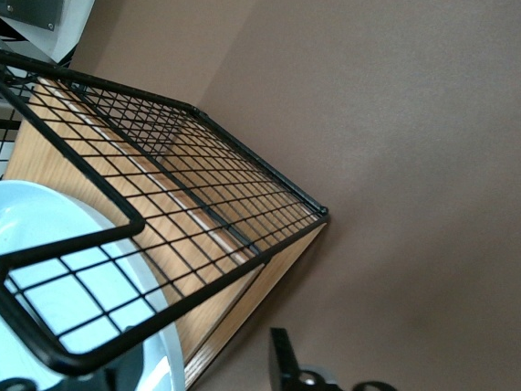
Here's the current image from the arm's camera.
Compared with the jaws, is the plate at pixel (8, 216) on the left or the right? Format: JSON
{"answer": "left"}
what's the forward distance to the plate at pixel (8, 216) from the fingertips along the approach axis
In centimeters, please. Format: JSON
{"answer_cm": 4.6}
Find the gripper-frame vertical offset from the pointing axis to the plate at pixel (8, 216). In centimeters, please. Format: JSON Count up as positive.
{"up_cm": 5.6}
